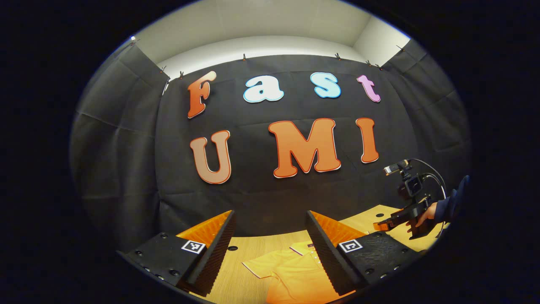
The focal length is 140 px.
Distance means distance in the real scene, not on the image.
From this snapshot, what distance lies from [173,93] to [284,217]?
1.252 meters

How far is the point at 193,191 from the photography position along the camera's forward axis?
2.188 ft

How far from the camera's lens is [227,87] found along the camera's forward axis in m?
0.730

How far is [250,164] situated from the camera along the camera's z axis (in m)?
0.683

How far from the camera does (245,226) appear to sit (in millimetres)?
650

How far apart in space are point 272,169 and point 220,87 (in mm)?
667

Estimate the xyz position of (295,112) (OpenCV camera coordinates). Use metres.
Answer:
(0.145, -0.273, 0.718)

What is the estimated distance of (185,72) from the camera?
2.642 ft

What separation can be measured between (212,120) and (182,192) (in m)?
0.526

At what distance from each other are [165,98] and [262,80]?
791mm

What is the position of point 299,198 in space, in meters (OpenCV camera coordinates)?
(0.157, 0.266, 0.672)

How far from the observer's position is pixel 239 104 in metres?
0.715

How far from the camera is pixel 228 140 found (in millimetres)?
694

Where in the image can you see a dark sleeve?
(453, 202)

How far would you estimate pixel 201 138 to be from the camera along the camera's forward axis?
0.700m
